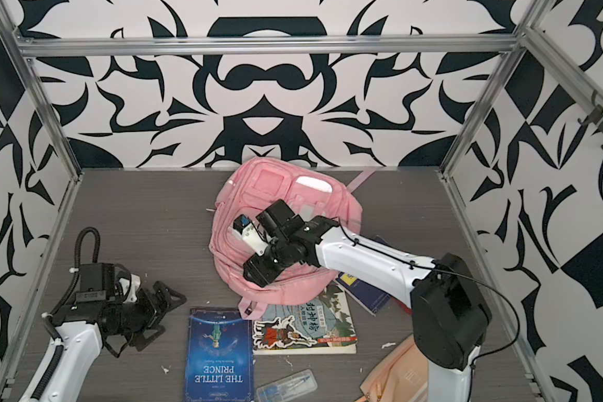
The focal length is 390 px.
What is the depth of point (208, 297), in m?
0.962
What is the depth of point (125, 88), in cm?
107.0
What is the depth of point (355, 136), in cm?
120.2
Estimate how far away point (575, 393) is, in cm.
80.2
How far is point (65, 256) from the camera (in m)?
1.062
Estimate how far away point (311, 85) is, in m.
1.073
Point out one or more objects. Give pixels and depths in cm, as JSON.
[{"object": "aluminium frame crossbar", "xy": [24, 46], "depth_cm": 95.0}]
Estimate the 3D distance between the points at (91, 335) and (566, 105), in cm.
101.8
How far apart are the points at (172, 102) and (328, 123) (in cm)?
46.1
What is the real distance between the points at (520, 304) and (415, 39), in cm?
69.8
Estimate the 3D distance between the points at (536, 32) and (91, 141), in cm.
119.6
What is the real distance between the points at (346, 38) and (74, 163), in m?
0.891
